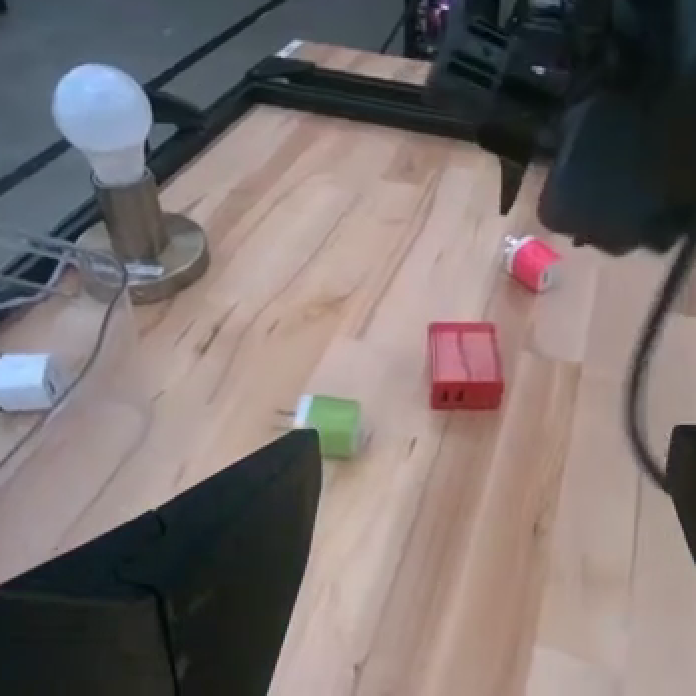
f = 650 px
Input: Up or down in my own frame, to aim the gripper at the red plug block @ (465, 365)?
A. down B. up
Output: A.
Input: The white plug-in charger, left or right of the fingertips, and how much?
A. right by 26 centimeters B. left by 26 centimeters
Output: B.
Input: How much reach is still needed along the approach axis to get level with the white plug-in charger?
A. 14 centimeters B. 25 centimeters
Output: B.
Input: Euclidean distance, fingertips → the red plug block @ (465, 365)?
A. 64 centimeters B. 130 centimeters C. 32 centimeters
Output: C.
